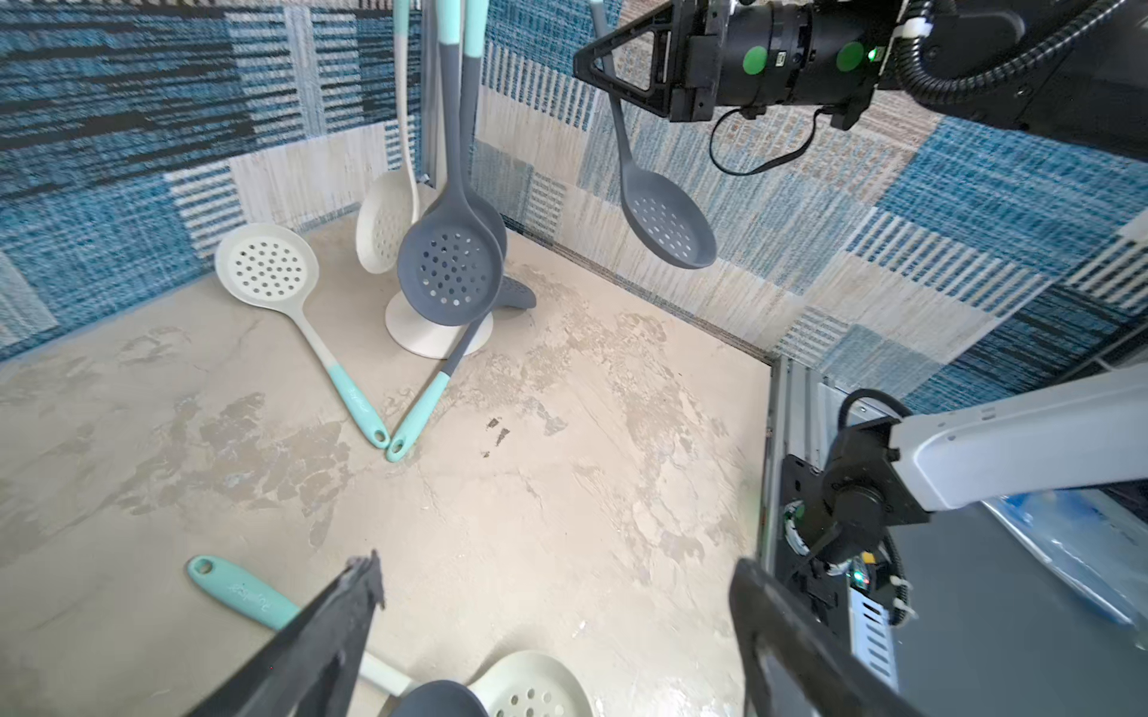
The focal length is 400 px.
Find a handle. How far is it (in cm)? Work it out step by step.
Location: (416, 419)
Edges: (390, 461), (445, 373)
Apparent size = √((445 - 390)² + (461 - 373)²) = 104 px
Actual size ≈ 10.4 cm
Distance = focal length · actual size / apparent size = 400 · 10.4 / 104 = 40.0 cm
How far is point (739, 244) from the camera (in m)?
0.619
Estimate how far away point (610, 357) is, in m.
0.574
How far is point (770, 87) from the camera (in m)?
0.289
